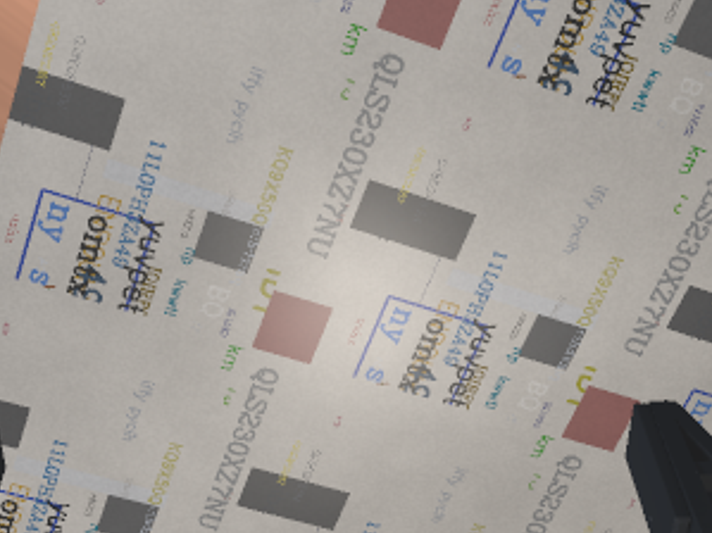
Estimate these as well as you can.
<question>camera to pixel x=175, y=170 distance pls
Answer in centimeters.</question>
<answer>About 22.4 cm</answer>
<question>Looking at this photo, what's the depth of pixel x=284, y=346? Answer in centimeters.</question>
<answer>About 24.2 cm</answer>
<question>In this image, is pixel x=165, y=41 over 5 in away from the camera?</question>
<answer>Yes</answer>
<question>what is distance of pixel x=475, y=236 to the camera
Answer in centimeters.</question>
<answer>About 23.4 cm</answer>
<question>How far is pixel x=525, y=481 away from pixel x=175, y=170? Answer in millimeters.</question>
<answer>About 101 mm</answer>
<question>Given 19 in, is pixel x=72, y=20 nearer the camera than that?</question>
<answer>Yes</answer>
